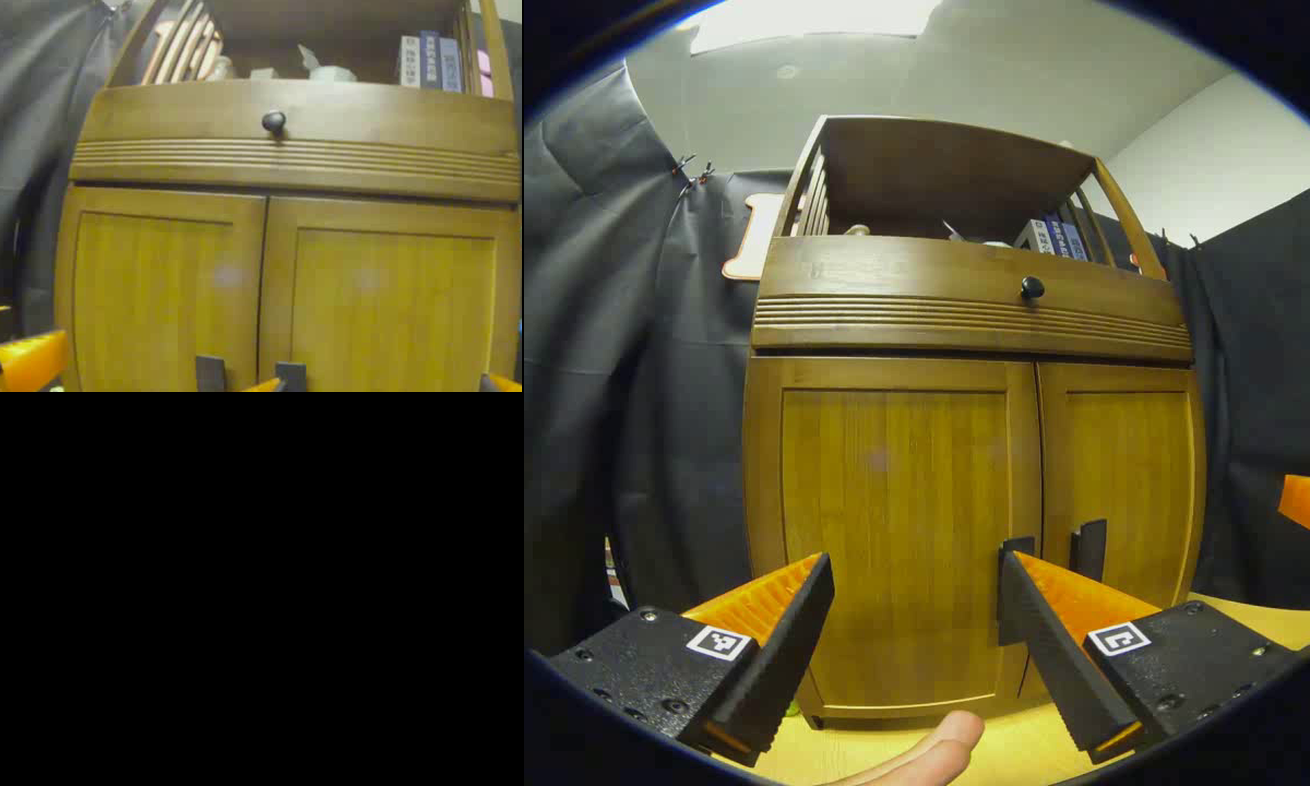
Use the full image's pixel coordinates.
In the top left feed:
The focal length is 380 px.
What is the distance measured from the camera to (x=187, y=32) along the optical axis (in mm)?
730

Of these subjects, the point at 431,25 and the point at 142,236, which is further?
the point at 431,25

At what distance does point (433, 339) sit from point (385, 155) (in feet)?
0.754

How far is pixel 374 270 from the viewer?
1.138ft

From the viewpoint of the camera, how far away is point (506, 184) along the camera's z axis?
33.2 centimetres

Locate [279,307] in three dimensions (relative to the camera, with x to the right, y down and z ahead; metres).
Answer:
(0.015, 0.127, 0.358)

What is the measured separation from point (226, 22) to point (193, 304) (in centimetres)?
75.0

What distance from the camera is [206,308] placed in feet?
1.241

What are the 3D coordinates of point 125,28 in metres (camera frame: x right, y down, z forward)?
(-0.505, -0.627, 1.064)

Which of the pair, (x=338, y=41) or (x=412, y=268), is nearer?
(x=412, y=268)

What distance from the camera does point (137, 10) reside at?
1.086 m

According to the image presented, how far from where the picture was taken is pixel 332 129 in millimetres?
407

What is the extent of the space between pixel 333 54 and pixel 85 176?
62.7 cm

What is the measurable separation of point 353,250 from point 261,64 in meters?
0.646

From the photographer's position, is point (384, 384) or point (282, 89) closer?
point (384, 384)

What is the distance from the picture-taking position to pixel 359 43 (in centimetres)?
77.7

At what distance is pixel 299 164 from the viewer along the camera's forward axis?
402mm

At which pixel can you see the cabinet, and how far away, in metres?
[288,269], 0.368 metres
